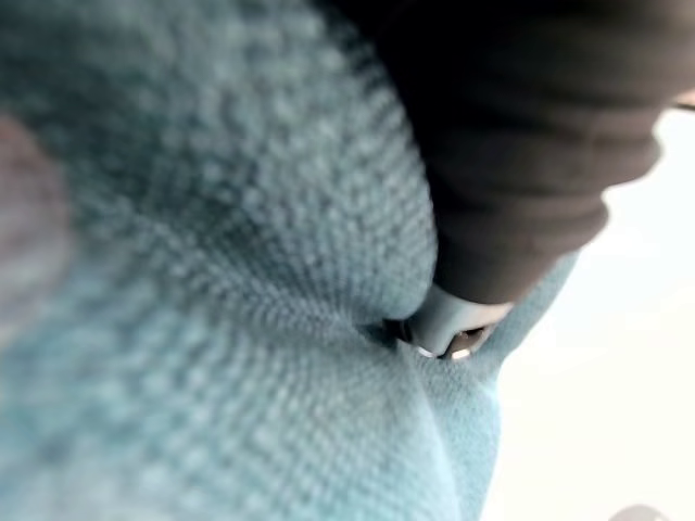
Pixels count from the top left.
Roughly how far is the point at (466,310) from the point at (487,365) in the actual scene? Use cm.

4.7 cm

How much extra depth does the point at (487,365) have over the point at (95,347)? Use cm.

7.0 cm

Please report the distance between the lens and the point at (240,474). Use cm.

5.0 cm

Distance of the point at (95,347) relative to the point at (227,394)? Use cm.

1.8 cm

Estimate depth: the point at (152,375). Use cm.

4.4 cm

